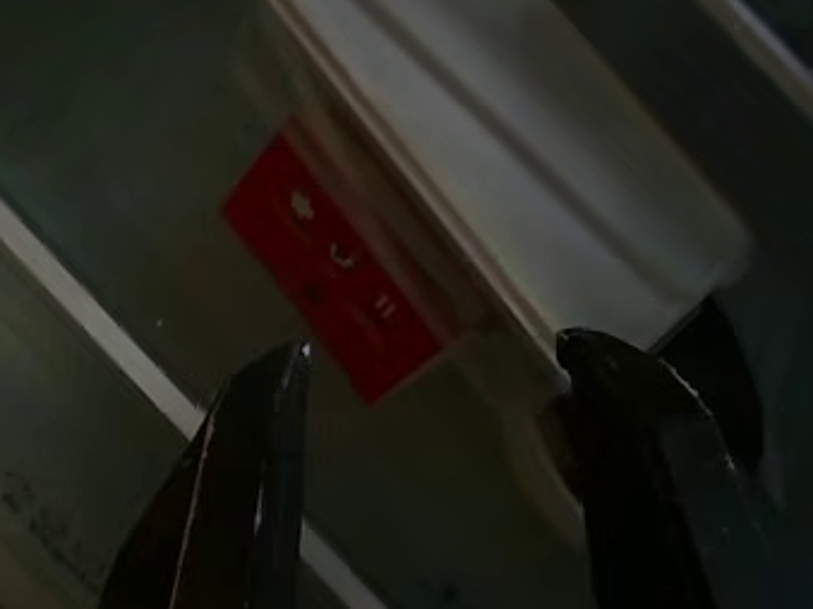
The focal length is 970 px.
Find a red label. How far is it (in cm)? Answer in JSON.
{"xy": [284, 214], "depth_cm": 38.2}
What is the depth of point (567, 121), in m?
0.363
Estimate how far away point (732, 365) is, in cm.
39.6
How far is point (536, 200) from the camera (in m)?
0.332
